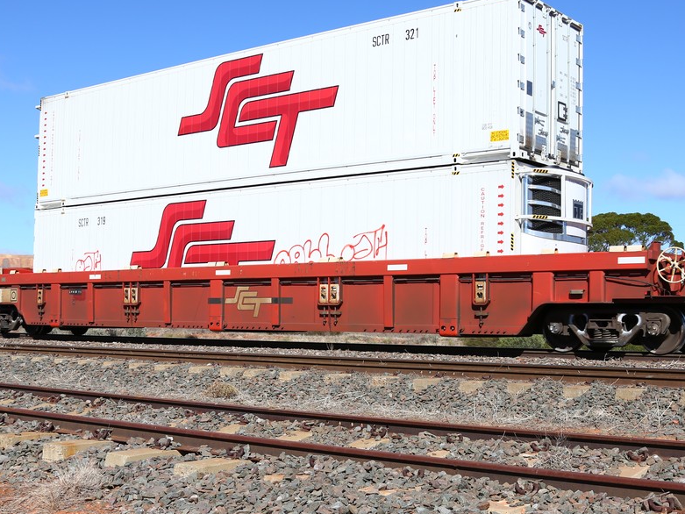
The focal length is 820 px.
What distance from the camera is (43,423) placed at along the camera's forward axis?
837cm

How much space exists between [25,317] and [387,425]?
1493cm

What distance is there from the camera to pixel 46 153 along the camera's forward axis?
67.6 feet

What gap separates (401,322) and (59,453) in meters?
7.74

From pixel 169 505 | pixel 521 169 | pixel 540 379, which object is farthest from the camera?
pixel 521 169

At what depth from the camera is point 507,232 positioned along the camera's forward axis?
12.8 m

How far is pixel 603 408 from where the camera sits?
8396 millimetres

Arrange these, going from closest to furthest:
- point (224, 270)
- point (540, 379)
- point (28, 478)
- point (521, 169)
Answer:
1. point (28, 478)
2. point (540, 379)
3. point (521, 169)
4. point (224, 270)

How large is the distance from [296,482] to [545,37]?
10277 mm

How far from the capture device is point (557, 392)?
360 inches

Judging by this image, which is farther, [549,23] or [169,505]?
[549,23]

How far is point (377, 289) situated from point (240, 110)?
508 centimetres

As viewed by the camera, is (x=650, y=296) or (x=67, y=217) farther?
(x=67, y=217)

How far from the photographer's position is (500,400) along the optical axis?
9012 mm

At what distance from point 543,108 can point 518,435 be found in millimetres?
7901

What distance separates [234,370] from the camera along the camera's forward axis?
474 inches

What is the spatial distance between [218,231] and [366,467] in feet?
37.2

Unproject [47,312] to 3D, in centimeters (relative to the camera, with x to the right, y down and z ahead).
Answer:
(-690, 133, 1967)

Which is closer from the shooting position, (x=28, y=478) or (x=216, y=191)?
(x=28, y=478)

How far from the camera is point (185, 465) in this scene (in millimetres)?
5917

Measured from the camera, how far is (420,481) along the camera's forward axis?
5.48 meters

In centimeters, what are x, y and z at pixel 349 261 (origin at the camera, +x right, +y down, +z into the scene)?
(13, 9, 1437)

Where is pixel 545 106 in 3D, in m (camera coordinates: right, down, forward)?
(3.37, -2.50, 13.47)
